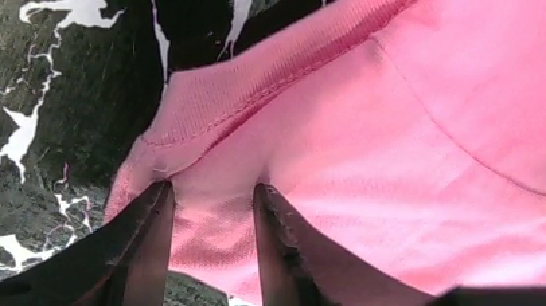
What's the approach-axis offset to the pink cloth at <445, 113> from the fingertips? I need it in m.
The along-axis distance from the fingertips to the pink cloth at <445, 113> works out to 0.015 m.
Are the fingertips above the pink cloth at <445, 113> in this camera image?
No.
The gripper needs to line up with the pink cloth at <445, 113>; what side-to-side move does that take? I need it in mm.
I need to move sideways to line up with the pink cloth at <445, 113>, and the move is 65 mm to the right.
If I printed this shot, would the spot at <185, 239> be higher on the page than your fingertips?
No.
